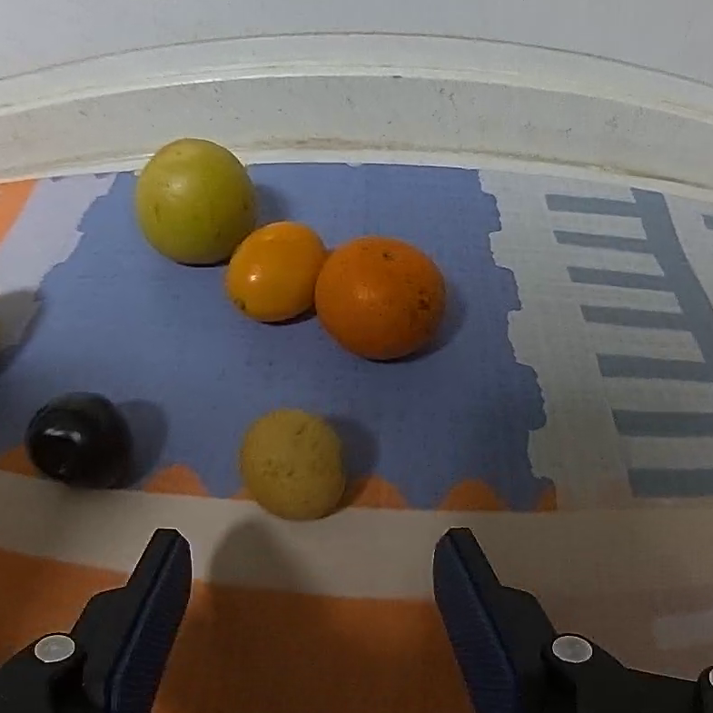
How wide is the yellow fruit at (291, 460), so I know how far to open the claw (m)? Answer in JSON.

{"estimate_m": 0.026}

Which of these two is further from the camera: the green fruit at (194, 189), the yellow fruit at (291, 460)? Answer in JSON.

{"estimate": "green fruit"}

